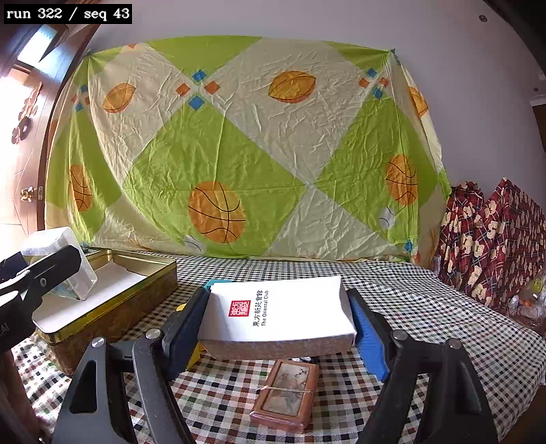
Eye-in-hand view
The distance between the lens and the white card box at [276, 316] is 9.5 centimeters.
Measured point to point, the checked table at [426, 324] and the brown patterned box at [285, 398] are 25.2 centimeters apart.
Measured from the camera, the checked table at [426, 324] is 23.9 centimeters away.
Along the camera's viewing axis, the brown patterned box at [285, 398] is 12.6 centimeters out.
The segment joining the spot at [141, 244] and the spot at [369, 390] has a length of 64.3 centimeters.
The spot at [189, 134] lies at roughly 47.9 centimeters from the camera.
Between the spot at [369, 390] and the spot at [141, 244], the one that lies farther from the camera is the spot at [141, 244].
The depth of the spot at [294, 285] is 11.0 centimeters.
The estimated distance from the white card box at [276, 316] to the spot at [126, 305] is 21.8 centimeters.
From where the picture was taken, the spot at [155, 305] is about 26.9 centimeters away.
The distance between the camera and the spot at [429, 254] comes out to 60.6 centimeters.
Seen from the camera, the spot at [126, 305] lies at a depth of 19.9 centimeters.
